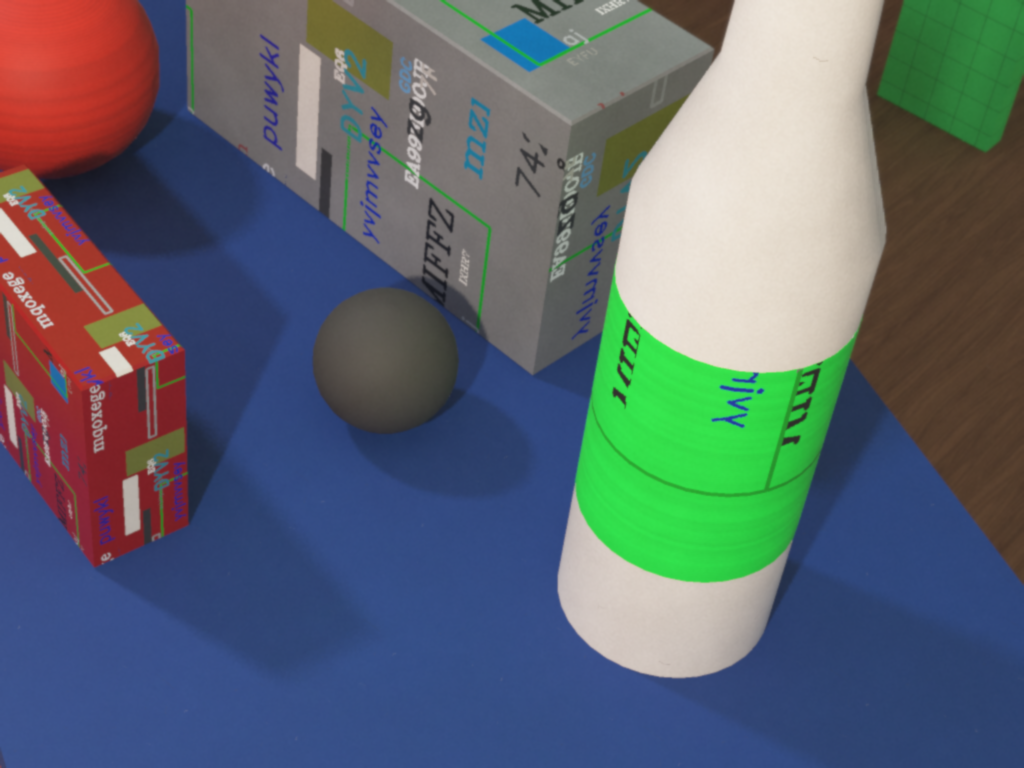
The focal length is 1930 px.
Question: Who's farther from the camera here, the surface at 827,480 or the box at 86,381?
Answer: the surface at 827,480

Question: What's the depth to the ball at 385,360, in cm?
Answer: about 54.5 centimetres

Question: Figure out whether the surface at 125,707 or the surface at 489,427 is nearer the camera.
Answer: the surface at 125,707

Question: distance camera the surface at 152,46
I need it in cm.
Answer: about 62.4 centimetres

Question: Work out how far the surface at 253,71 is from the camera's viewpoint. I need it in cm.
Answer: about 63.5 centimetres

